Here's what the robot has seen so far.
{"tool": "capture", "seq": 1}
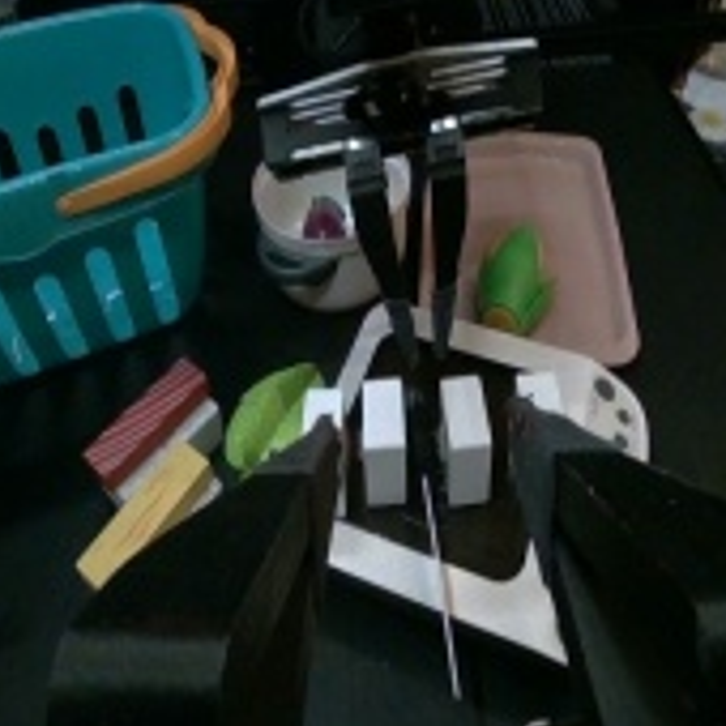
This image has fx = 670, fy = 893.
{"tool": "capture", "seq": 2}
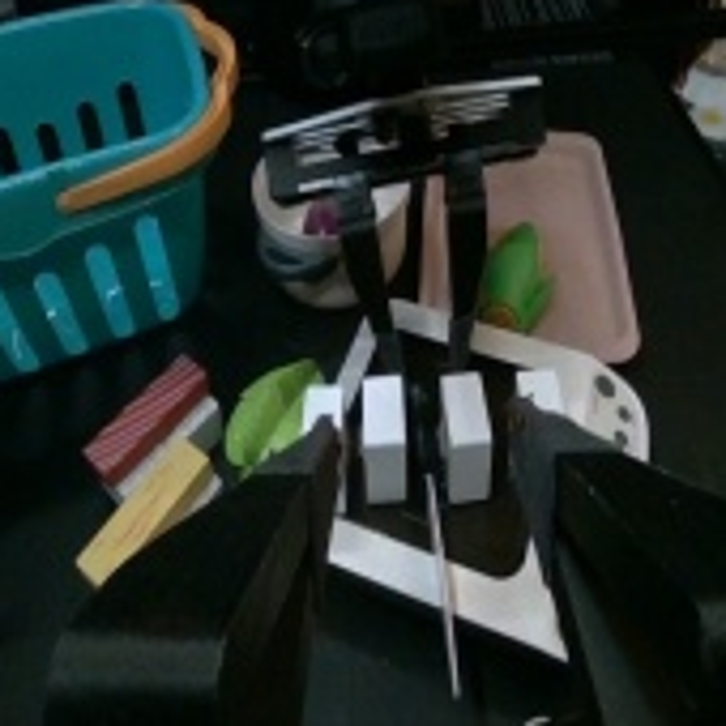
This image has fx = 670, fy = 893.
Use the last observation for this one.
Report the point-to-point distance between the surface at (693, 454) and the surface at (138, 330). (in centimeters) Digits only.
38.6
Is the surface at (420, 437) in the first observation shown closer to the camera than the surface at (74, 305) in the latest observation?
Yes
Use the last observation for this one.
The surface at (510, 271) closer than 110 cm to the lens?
Yes
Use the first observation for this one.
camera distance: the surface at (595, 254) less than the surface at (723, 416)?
No
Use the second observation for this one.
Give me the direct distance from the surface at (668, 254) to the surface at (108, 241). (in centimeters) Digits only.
41.0
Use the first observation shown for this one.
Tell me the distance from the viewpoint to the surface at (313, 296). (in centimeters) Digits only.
49.5
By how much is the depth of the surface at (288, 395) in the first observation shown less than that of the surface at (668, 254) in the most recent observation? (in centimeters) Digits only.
8.9
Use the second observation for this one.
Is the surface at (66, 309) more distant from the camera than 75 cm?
No
